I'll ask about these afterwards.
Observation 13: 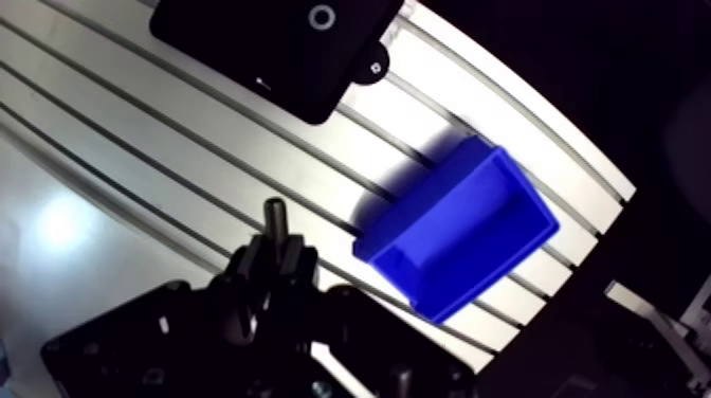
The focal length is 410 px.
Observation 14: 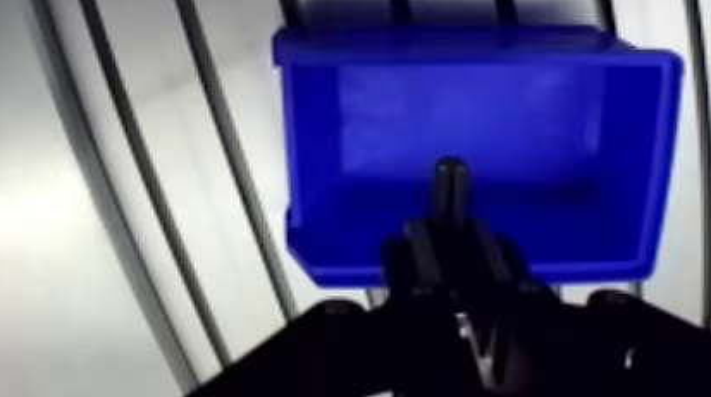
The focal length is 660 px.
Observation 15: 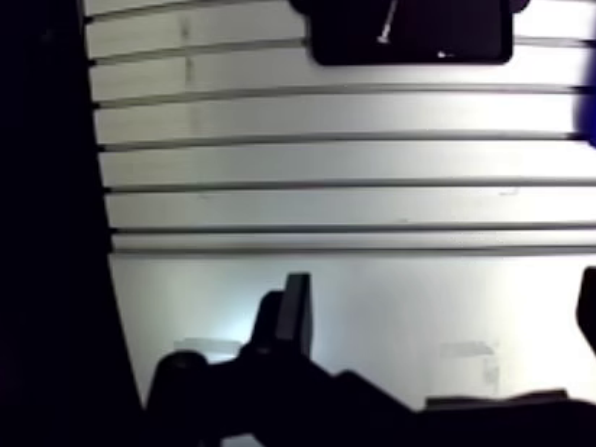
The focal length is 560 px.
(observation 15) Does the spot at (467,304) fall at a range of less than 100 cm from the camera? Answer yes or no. Yes
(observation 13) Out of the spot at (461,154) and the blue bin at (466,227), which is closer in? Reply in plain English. Should be the spot at (461,154).
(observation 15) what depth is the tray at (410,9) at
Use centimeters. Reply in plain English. It's about 51.2 cm away.
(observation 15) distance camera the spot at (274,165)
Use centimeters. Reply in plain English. About 59.0 cm.
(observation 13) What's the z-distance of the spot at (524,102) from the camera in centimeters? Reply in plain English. Approximately 36.2 cm.
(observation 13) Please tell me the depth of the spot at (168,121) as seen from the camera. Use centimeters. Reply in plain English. 38.0 cm from the camera.
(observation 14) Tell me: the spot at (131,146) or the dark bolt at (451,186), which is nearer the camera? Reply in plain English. The dark bolt at (451,186) is closer.
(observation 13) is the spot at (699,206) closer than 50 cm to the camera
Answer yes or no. No
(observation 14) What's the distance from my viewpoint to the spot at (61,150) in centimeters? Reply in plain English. Close to 33.0 cm.
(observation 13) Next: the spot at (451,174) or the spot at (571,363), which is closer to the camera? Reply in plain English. It's the spot at (451,174).
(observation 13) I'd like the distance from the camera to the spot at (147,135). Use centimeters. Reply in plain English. It's roughly 38.1 cm from the lens.
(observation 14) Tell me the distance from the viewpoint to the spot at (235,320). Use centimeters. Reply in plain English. The spot at (235,320) sits about 37.9 cm away.
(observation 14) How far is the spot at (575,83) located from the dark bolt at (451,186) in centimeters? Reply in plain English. ~17.8 cm
